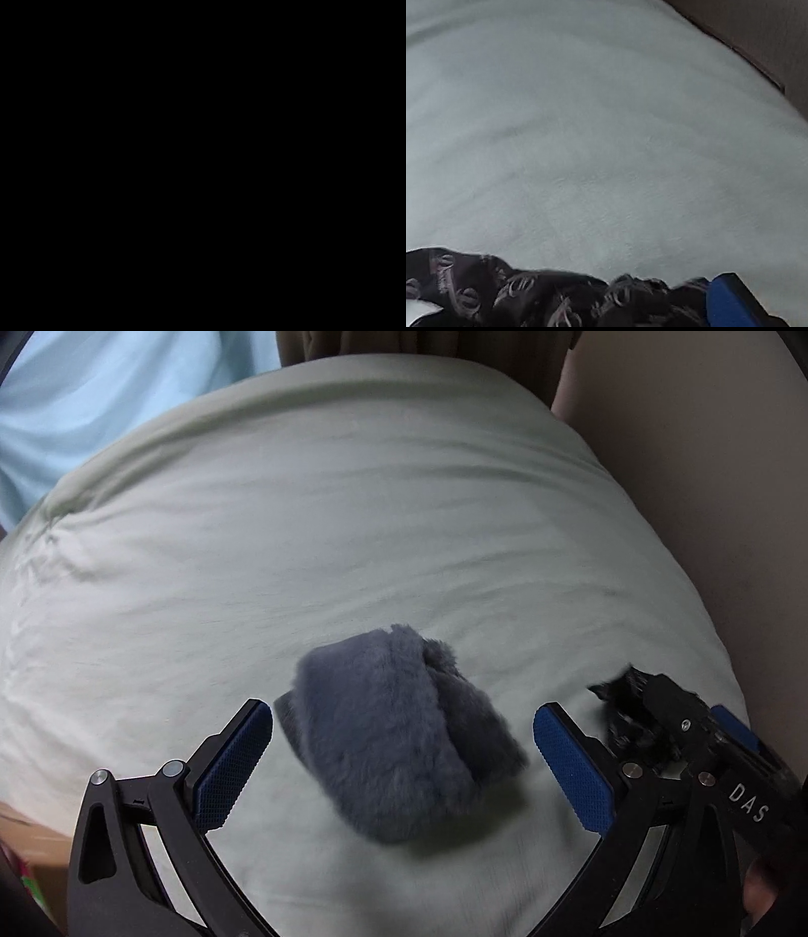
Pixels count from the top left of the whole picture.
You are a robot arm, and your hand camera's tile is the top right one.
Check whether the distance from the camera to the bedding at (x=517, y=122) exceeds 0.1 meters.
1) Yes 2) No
1)
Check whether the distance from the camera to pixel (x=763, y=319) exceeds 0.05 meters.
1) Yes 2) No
1)
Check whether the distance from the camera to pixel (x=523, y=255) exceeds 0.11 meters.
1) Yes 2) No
1)
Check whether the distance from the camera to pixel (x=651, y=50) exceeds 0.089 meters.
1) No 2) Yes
2)
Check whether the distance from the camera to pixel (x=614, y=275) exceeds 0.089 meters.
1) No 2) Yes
2)
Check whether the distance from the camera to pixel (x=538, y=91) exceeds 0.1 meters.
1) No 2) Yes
2)
